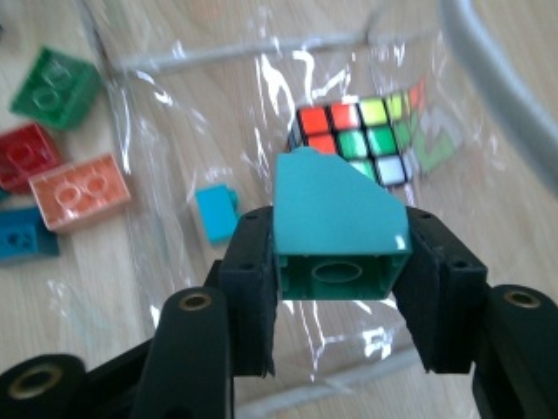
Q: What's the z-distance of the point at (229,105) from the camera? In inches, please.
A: The depth is 10.8 inches.
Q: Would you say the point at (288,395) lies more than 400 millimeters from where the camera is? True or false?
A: false
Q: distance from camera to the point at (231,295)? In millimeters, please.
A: It's roughly 71 millimeters from the lens.
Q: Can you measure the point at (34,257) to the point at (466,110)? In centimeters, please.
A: approx 32.0 centimeters
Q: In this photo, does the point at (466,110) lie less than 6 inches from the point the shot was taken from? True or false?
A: false
